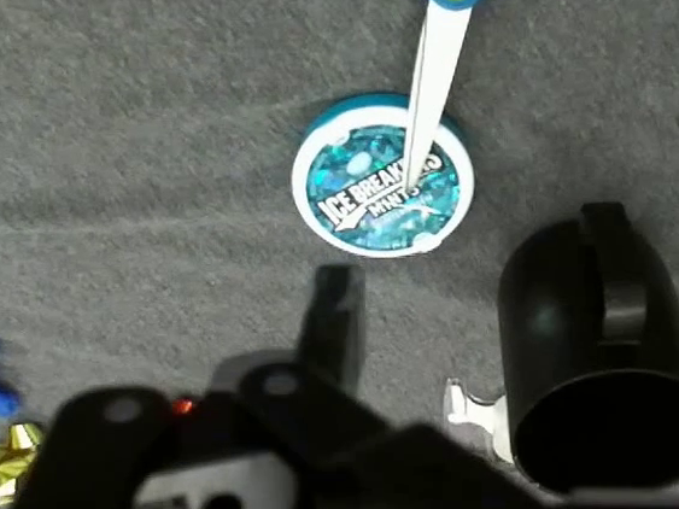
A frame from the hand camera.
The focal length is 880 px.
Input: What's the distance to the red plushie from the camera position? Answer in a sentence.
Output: I can't tell, because I don't see any red plushie.
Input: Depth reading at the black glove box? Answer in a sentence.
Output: I don't see a black glove box.
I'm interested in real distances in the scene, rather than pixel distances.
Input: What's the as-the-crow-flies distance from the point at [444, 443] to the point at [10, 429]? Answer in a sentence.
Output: That's roughly 48.9 cm.
